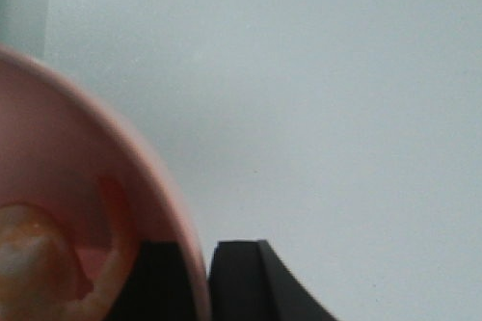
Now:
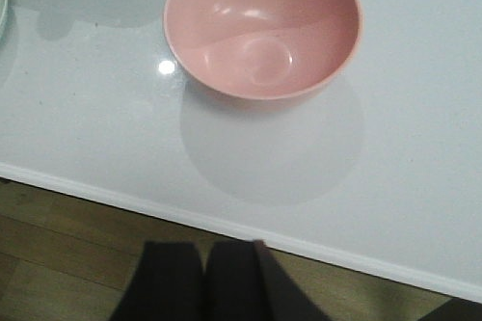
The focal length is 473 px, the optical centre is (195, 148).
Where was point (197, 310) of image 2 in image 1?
on the gripper
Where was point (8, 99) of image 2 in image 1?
out of view
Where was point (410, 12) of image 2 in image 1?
[311, 147]
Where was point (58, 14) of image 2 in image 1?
out of view
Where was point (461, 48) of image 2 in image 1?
[373, 190]
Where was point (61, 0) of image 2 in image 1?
out of view
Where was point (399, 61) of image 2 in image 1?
[305, 222]
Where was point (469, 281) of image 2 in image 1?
out of view
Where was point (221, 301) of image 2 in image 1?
on the gripper
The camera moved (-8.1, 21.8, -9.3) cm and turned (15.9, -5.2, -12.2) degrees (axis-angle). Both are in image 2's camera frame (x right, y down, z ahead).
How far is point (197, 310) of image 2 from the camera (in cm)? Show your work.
Match in image 1: it moves with the camera, so can't triangulate
Depth ≈ 8.4 cm
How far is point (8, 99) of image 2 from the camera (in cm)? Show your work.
Match in image 1: out of view, so can't triangulate
Depth ≈ 37.2 cm
